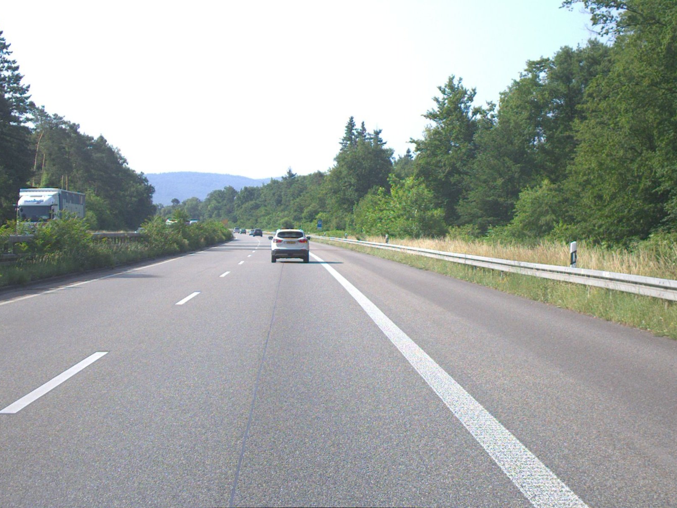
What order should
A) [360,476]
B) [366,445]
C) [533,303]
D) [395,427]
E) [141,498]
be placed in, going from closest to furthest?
[141,498] < [360,476] < [366,445] < [395,427] < [533,303]

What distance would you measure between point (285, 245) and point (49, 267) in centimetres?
2802

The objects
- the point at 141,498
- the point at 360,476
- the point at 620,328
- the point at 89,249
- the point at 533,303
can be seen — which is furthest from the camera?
the point at 89,249

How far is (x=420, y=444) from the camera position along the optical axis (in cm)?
1022

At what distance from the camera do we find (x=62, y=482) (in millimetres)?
8565

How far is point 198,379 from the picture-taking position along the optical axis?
47.2ft

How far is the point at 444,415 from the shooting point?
12.0m

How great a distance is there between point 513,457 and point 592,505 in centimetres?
168

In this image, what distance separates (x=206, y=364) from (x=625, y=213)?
55983 mm

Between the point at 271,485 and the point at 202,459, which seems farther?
the point at 202,459

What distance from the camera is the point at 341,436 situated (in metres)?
10.6

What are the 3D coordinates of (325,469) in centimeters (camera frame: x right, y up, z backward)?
(-8, -135, -912)

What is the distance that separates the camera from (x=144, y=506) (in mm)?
7908

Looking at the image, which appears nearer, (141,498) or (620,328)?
(141,498)

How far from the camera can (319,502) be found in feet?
26.1

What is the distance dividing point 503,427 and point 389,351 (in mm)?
6651

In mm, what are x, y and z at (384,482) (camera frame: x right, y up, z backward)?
(274, -1352, -8651)

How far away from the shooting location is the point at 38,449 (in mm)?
9801

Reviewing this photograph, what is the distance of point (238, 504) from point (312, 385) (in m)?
6.10

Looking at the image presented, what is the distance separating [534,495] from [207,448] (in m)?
2.64

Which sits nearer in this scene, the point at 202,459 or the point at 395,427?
the point at 202,459

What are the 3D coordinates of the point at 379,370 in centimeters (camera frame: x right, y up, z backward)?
(44, -123, -1545)

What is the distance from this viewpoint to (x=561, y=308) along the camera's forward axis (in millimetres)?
27313
